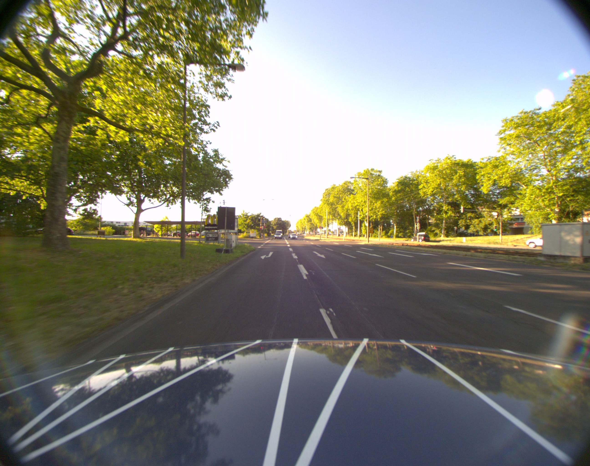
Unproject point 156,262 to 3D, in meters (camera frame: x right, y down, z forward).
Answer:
(-5.96, 1.14, 8.86)

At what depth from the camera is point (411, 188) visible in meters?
60.8

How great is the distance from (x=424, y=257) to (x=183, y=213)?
1543cm

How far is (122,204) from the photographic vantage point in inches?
1004

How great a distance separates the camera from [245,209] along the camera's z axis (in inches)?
2122

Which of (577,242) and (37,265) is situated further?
(577,242)

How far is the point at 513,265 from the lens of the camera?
34.8ft

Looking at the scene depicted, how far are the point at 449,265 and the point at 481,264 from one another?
200cm

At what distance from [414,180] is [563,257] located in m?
54.1

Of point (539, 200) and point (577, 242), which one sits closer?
point (577, 242)

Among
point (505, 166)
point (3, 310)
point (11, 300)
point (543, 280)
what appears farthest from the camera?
point (505, 166)

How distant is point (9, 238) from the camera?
1960 centimetres

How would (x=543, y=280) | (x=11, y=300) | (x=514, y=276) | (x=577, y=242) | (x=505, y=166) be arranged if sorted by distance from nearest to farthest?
(x=11, y=300) < (x=543, y=280) < (x=514, y=276) < (x=577, y=242) < (x=505, y=166)

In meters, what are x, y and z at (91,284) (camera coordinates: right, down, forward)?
(-5.42, 1.30, 5.49)

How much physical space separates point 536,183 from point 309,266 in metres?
40.0

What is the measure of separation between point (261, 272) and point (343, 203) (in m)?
63.6

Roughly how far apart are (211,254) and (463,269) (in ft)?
46.5

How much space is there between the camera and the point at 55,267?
20.2ft

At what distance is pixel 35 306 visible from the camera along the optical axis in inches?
157

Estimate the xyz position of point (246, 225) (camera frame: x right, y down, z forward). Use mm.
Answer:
(-12172, -2469, 50863)

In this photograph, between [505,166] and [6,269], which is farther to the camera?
[505,166]

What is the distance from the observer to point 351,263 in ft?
38.3

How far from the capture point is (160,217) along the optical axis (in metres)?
46.1
